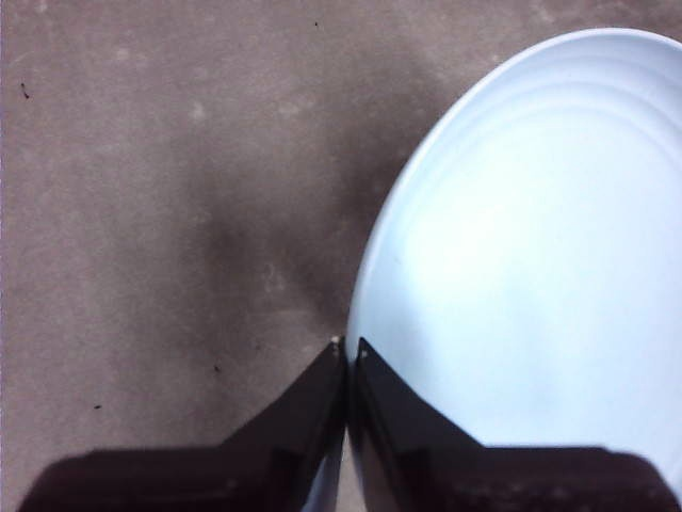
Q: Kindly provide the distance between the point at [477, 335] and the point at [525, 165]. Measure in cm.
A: About 6.2 cm
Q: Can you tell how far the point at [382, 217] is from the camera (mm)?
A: About 135 mm
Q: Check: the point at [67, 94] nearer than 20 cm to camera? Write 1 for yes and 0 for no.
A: 0
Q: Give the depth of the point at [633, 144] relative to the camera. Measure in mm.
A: About 186 mm
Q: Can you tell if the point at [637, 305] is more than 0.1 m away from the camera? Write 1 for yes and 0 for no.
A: 1
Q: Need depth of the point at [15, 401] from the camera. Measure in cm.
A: About 29.6 cm
